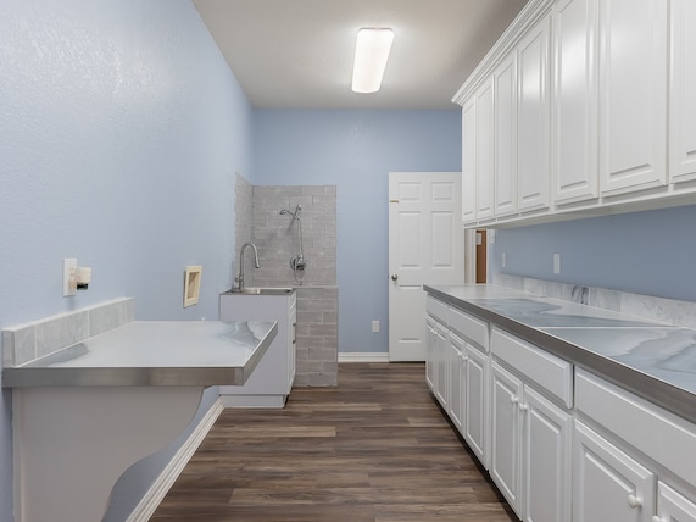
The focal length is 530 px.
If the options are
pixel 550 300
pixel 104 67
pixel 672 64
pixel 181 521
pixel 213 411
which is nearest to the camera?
pixel 672 64

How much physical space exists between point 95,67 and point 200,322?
97 centimetres

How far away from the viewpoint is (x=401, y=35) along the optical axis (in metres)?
3.70

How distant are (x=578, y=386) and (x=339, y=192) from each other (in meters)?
4.21

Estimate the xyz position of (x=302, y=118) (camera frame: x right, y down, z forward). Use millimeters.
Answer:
(-476, -1501, 5598)

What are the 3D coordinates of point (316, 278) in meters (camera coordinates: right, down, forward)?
(-0.32, 0.18, 5.30)

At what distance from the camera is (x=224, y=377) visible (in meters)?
1.30

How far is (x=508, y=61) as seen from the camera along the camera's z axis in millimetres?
3088

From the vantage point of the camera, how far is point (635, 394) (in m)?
1.31

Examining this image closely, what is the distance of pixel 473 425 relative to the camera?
2.89 metres

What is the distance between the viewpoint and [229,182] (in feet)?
14.1

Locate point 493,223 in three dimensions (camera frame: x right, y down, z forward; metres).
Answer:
(0.98, -0.25, 3.55)

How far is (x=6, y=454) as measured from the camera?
137cm

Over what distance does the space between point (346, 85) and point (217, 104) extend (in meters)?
1.41

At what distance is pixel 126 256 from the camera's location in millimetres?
2164

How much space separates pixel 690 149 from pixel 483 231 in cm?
485

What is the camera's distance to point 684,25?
1557mm

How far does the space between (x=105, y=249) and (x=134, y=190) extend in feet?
1.27

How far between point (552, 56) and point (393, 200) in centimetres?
310

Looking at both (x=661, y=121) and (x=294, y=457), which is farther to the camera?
(x=294, y=457)

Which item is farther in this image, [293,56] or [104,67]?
[293,56]

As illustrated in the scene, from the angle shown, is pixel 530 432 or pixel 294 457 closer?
pixel 530 432

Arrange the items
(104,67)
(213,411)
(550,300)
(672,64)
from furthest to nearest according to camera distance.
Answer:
(213,411)
(550,300)
(104,67)
(672,64)
